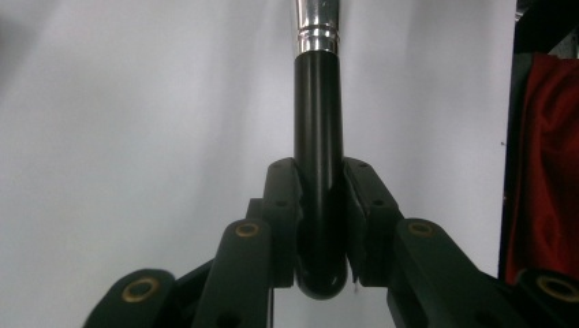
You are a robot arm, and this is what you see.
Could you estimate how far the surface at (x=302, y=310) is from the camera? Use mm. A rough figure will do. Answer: 135 mm
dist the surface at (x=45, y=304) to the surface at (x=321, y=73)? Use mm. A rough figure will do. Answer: 145 mm
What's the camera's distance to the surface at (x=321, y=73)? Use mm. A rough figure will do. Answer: 88 mm
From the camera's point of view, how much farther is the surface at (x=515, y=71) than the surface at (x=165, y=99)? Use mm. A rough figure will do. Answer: 125 mm
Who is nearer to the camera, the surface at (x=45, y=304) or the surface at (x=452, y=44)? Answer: the surface at (x=45, y=304)
